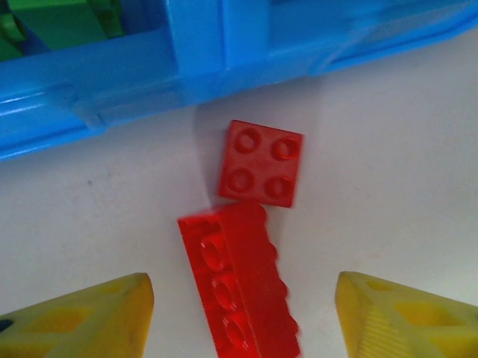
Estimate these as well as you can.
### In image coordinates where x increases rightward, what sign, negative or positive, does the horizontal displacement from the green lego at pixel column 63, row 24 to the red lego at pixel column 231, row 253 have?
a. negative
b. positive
b. positive

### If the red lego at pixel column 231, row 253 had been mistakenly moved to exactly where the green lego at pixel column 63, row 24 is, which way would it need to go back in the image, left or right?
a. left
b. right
b. right

